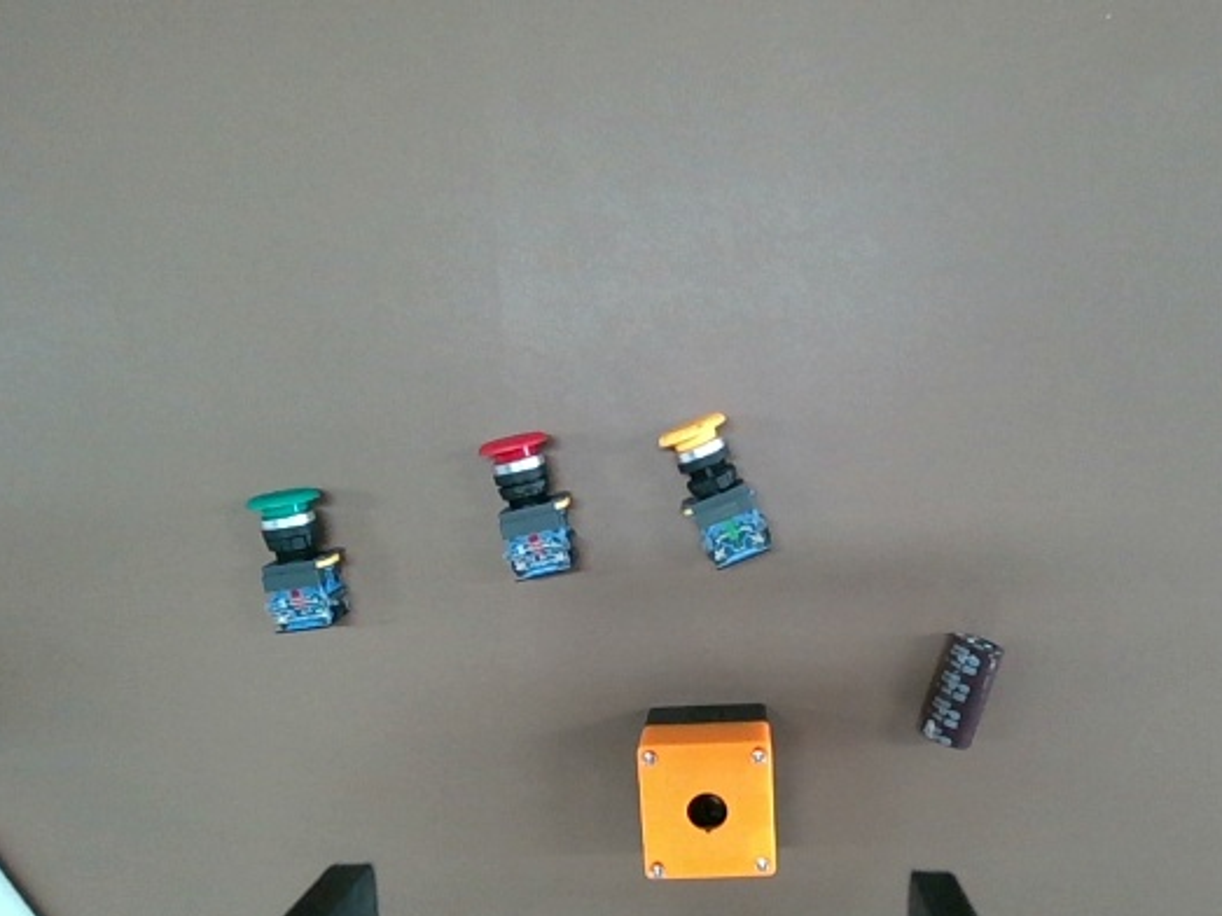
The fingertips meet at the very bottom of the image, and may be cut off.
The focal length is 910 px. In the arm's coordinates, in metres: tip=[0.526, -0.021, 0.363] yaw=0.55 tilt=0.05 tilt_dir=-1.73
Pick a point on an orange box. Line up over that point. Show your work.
Orange box: pixel (706, 797)
Spot straight below the gripper: (706, 570)
Offset right in the image ~ -0.001 m
Offset up in the image ~ -0.120 m
Image right, in the arm's axes = (cos(yaw), sin(yaw)) = (cos(0.55), sin(0.55)) = (0.853, 0.523)
Image up, in the arm's axes = (-sin(yaw), cos(yaw)) = (-0.523, 0.853)
Move = offset right * image right + offset up * image up = -0.001 * (0.853, 0.523) + (-0.120) * (-0.523, 0.853) = (0.062, -0.103) m
Goal = tip + move = (0.526, -0.021) + (0.062, -0.103) = (0.588, -0.124) m
Distance to move = sqrt(0.062**2 + (-0.103)**2) = 0.120 m
Lined up before the move (within 0.02 m)? 0.120 >= 0.02, so no
